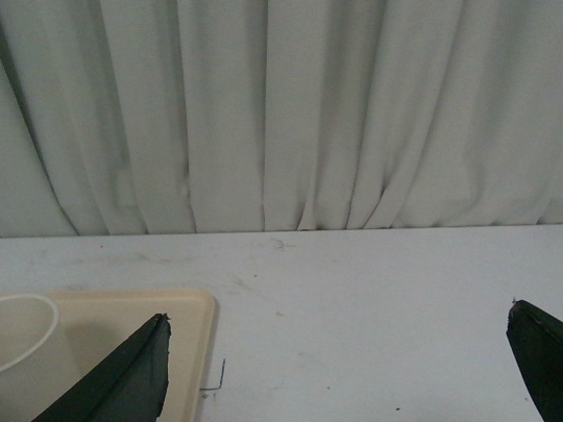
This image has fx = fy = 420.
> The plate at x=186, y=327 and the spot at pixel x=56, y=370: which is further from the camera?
the plate at x=186, y=327
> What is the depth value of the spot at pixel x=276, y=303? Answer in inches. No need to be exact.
20 inches
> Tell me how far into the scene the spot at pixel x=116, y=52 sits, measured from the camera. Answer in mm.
460 millimeters
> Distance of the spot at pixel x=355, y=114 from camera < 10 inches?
no
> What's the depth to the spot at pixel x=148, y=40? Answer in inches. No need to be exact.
18 inches
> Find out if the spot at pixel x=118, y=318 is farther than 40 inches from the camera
no
